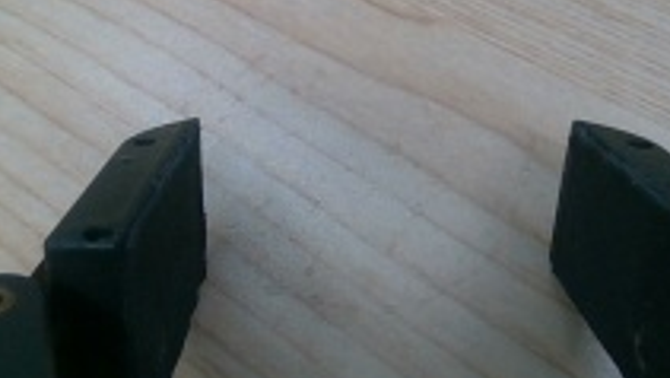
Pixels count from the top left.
Depth reading at the surface at (477, 268), in cm? Reply in plain English. Answer: The range from the camera to the surface at (477, 268) is 11.1 cm.
Tell me which of the surface at (471, 49) and the surface at (192, 173) sits nearer to the lens. Reply in plain English. Answer: Looking at the surface at (471, 49) and the surface at (192, 173), what sits nearer the lens is the surface at (192, 173).
Distance of the surface at (439, 223) from the lens, in cm? Reply in plain English. Answer: Seen from the camera, the surface at (439, 223) lies at a depth of 11.4 cm.
The surface at (544, 252) closer than the surface at (122, 366)? Yes or no? Answer: no
How far is the surface at (662, 335) from where the picture was taken, in cm? Reply in plain English. Answer: From the viewpoint of this photo, the surface at (662, 335) is 7.3 cm away.
